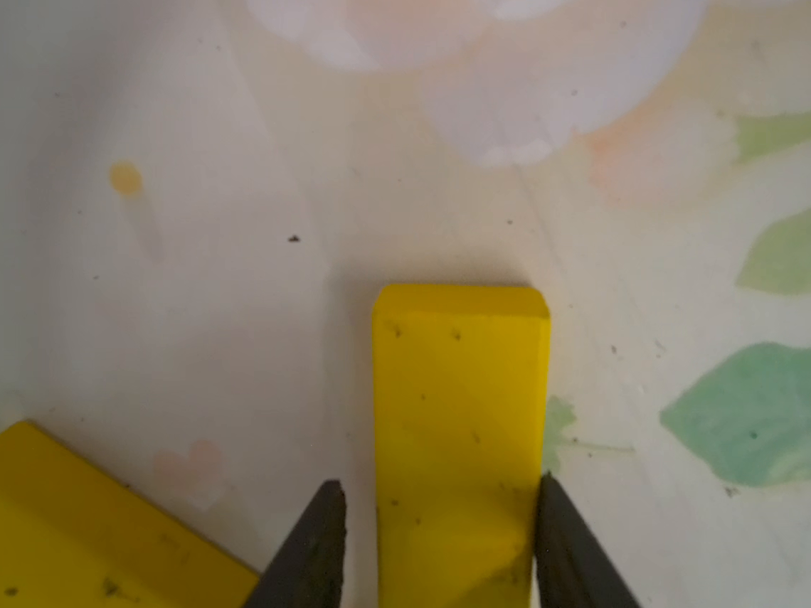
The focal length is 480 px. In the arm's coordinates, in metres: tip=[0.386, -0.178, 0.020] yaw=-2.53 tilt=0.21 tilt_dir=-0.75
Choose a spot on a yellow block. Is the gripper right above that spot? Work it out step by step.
Yellow block: at (461, 342)
Going straight down, the gripper lands at: (444, 508)
Offset right in the image ≈ 0.004 m
Offset up in the image ≈ 0.037 m
Image right, in the arm's axes = (cos(yaw), sin(yaw)) = (cos(-2.53), sin(-2.53)) = (-0.819, -0.574)
Image up, in the arm's axes = (-sin(yaw), cos(yaw)) = (0.574, -0.819)
Move = offset right × image right + offset up × image up = 0.004 × (-0.819, -0.574) + 0.037 × (0.574, -0.819) = (0.018, -0.033) m
Goal = tip + move = (0.386, -0.178) + (0.018, -0.033) = (0.404, -0.211) m
Distance to move = √(0.018² + (-0.033)²) = 0.038 m
Lined up (within 0.02 m)? 0.038 ≥ 0.02, so no
